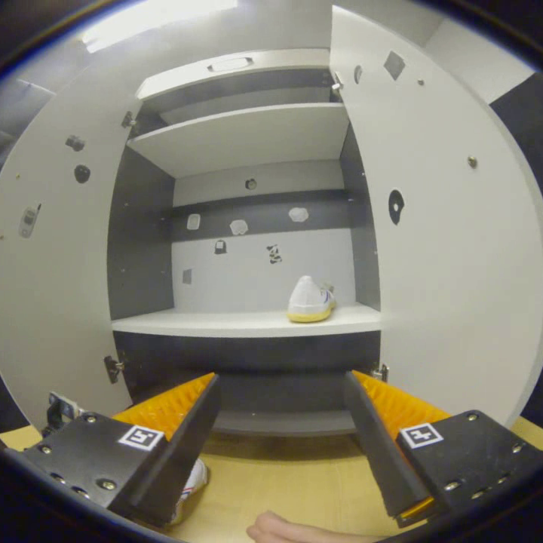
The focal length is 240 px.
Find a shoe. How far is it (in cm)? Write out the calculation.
Position in the image: (313, 299)
Opposite edges: (291, 294), (331, 311)
Apparent size = sqrt((331 - 291)^2 + (311 - 294)^2) = 43 px
True size: about 6.8 cm
Depth = focal length * true size / apparent size = 240 * 6.8 / 43 = 38.0 cm
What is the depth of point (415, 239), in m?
0.21
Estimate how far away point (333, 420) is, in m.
0.35
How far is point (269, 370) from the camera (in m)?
0.58
